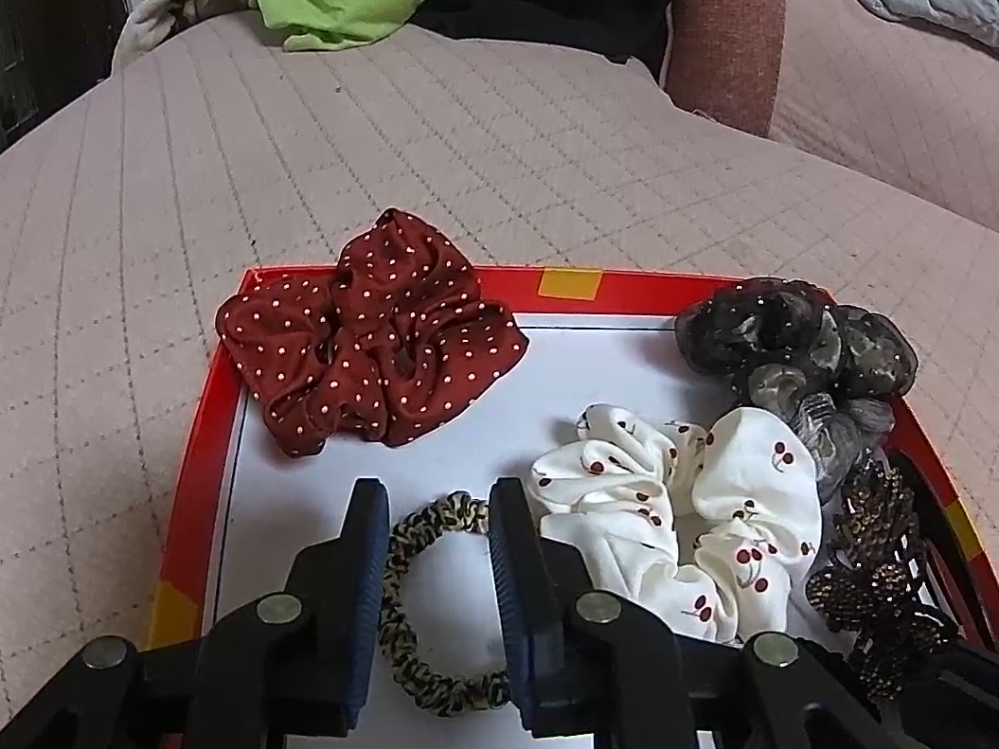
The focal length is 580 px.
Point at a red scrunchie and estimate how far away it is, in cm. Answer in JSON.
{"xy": [370, 347], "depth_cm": 17.7}
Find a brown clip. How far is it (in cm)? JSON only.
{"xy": [870, 583], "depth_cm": 12.8}
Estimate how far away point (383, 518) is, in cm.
10.9
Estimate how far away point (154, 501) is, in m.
0.173
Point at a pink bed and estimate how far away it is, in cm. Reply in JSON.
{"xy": [19, 376], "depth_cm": 20.6}
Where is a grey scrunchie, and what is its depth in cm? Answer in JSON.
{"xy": [795, 347], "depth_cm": 17.7}
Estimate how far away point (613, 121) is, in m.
0.409
